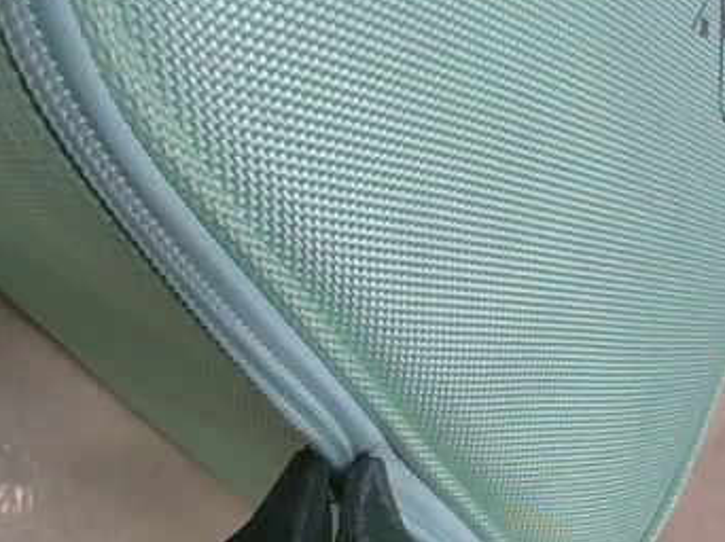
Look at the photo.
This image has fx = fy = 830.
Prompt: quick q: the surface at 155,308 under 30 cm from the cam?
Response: yes

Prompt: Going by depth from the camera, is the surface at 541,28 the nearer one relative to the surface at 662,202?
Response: yes

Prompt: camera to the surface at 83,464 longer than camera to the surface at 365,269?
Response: yes

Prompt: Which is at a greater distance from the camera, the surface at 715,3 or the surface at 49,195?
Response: surface at 715,3

